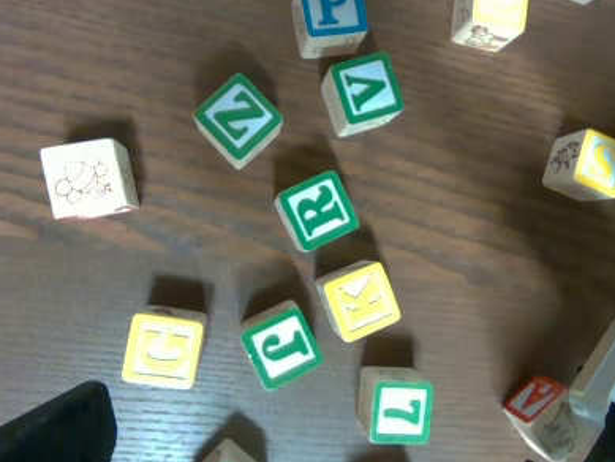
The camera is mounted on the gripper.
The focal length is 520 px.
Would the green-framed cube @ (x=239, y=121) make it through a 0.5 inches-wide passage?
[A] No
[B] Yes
A
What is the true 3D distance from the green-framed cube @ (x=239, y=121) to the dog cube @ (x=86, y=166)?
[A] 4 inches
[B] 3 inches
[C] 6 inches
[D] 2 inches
B
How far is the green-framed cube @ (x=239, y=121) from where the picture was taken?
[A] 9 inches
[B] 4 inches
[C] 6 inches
A
